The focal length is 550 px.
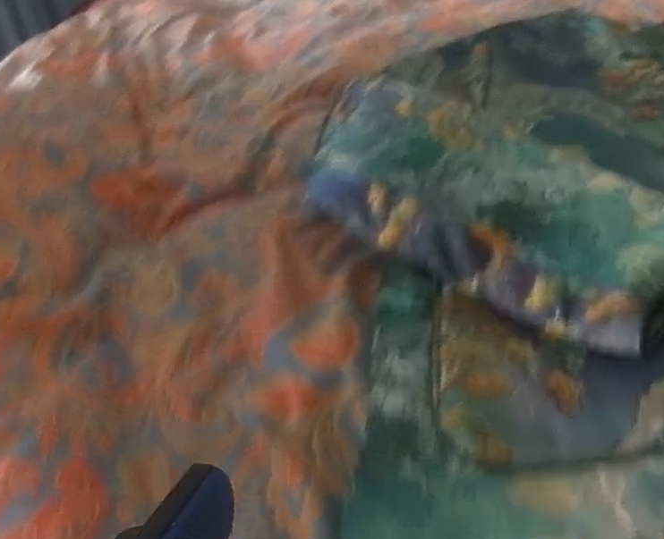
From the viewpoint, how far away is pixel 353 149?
1.204 ft

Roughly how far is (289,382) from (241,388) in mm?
31

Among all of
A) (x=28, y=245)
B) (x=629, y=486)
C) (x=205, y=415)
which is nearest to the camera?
(x=629, y=486)

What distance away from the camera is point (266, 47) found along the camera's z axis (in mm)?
671

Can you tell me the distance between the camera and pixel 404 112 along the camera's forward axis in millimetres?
409

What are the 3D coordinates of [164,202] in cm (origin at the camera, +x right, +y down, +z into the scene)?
(-15.4, -6.1, 48.3)

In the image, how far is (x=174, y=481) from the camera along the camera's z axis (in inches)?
11.02

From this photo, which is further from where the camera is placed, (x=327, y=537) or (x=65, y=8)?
(x=65, y=8)

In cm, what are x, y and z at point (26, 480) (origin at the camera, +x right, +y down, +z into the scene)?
(-16.8, 10.3, 24.3)

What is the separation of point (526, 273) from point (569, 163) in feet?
0.411

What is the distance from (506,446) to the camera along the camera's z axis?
0.223 metres

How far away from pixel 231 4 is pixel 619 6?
0.661 meters

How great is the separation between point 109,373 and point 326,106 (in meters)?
0.309

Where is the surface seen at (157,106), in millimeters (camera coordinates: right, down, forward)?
(-220, -196, 630)

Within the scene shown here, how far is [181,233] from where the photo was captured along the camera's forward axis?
435 mm

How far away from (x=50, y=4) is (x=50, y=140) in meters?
2.008

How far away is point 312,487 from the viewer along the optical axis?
263mm

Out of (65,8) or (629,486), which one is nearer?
(629,486)

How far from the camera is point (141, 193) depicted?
1.601 ft

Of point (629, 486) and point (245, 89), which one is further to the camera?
point (245, 89)

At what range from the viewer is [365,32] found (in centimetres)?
61.5

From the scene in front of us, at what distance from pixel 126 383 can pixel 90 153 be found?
249mm

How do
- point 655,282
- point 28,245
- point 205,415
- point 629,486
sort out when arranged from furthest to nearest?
point 28,245 → point 205,415 → point 655,282 → point 629,486
